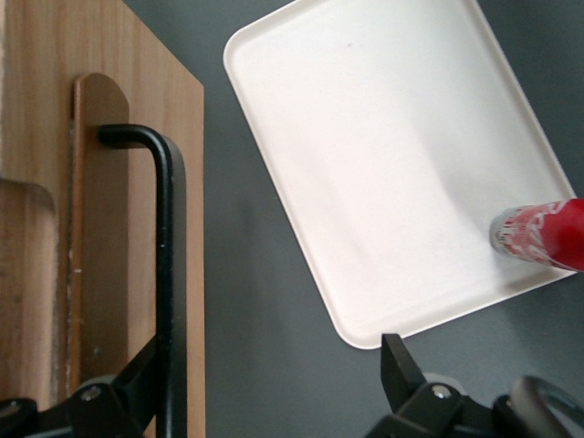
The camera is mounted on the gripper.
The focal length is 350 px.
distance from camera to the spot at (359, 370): 38.2 centimetres
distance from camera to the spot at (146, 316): 17.1 centimetres
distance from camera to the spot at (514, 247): 31.3 centimetres
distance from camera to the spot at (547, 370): 35.2 centimetres
